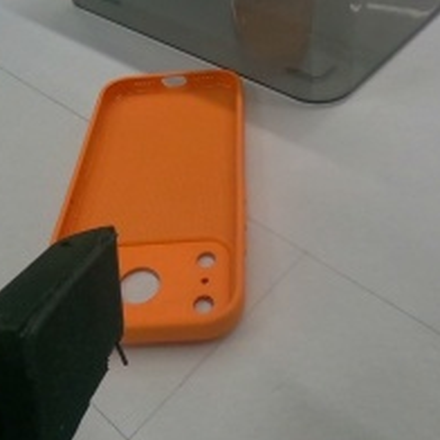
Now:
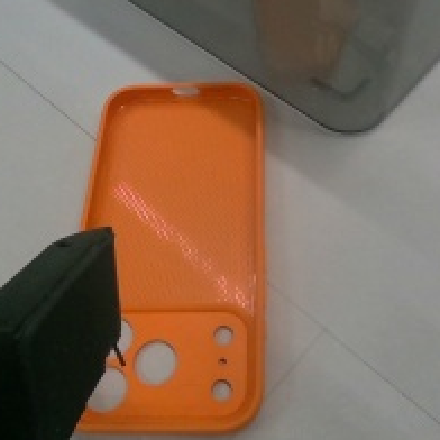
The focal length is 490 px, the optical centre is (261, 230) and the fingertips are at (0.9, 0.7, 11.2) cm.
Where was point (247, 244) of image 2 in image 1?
[229, 190]
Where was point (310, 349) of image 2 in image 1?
[292, 269]
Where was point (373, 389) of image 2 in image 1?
[356, 299]
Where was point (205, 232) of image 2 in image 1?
[190, 183]
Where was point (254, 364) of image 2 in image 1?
[235, 282]
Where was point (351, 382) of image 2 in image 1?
[333, 294]
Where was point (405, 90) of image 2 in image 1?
[368, 70]
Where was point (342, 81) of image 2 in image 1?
[313, 68]
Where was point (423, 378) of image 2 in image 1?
[404, 288]
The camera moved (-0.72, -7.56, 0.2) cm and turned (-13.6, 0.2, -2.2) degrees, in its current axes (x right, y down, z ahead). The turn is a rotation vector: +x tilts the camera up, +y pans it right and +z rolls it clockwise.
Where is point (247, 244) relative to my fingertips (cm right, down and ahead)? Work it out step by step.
In image 1: (229, 190)
Lens distortion: small
Without the rotation = (229, 190) rotated by (13.6, -0.2, 2.2) degrees = (230, 67)
Parallax in y = 67 - 244 = -177 px
Pixels from centre = 67 - 230 = -163 px
Depth = (focal length * move down - pixels from centre * move ahead) / parallax = (490 * (-7.56) - (-163) * 0.2) / (-177) = (-3704.4 - (-32.6)) / (-177) = -3671.8 / (-177) = 20.7 cm
Right of the camera = (x - centre x) * depth / focal length = (247 - 261) * 20.7 / 490 = -0.6 cm
Down from the camera = (y - centre y) * depth / focal length = (244 - 230) * 20.7 / 490 = 0.6 cm
Offset = (right, down, depth) - fingertips = (-0.6, 0.6, 20.7) - (0.9, 0.7, 11.2) = (-1.5, -0.1, 9.5) cm
Between the fingers? no
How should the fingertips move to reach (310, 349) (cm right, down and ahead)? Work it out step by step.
In image 1: (292, 269)
Lens distortion: small
Without the rotation = (292, 269) rotated by (13.6, -0.2, 2.2) degrees = (291, 153)
Parallax in y = 153 - 349 = -196 px
Pixels from centre = 153 - 230 = -77 px
Depth = (focal length * move down - pixels from centre * move ahead) / parallax = (490 * (-7.56) - (-77) * 0.2) / (-196) = (-3704.4 - (-15.4)) / (-196) = -3689 / (-196) = 18.8 cm
Right of the camera = (x - centre x) * depth / focal length = (310 - 261) * 18.8 / 490 = 1.9 cm
Down from the camera = (y - centre y) * depth / focal length = (349 - 230) * 18.8 / 490 = 4.6 cm
Offset = (right, down, depth) - fingertips = (1.9, 4.6, 18.8) - (0.9, 0.7, 11.2) = (1.0, 3.9, 7.6) cm
Between the fingers? no
